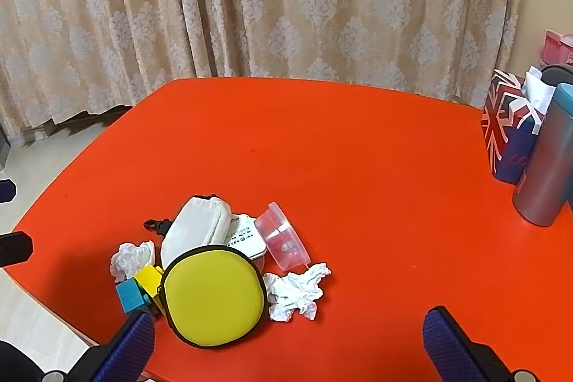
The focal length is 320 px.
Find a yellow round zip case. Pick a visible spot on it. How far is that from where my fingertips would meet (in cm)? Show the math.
Where the fingertips would meet: at (289, 310), depth ≈ 12.9 cm
Yellow round zip case: at (213, 294), depth ≈ 22.0 cm
Ahead = object depth - fingertip depth = 22.0 - 12.9 = 9.1 cm
Right of the fingertips ≈ -5.3 cm
Down from the fingertips ≈ 1.5 cm
Straight-line distance = √(ahead² + right² + down²) = √(9.1² + (-5.3)² + 1.5²) = 10.6 cm
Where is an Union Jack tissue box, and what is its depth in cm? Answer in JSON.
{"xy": [512, 125], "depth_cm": 29.4}
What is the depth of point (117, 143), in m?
0.47
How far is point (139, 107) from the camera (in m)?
0.55
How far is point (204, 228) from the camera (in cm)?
25.9
